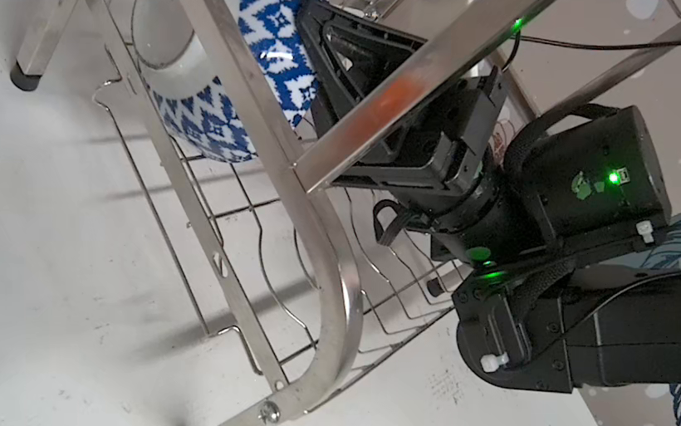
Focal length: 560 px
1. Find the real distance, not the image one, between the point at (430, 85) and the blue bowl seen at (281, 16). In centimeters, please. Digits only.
11.2
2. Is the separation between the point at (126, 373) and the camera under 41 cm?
Yes
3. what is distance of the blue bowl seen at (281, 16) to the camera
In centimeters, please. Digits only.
26.3
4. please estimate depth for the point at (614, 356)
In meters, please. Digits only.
0.336
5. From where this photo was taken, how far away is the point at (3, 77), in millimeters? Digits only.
309
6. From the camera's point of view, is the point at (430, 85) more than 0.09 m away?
Yes
